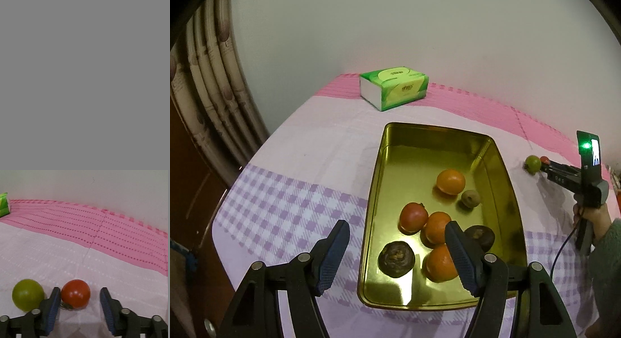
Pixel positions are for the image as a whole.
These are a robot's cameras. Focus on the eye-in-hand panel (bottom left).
<question>What is the distance between the camera and the green fruit at 27,297? Use m. Digits only.</question>
<answer>0.095</answer>
<question>What's the minimum gripper opening that fits around the small red tomato at 75,296? Use m. Digits only.</question>
<answer>0.030</answer>
<question>How far does the small red tomato at 75,296 lie from the point of view of this shot? Use m. Digits only.</question>
<answer>0.104</answer>
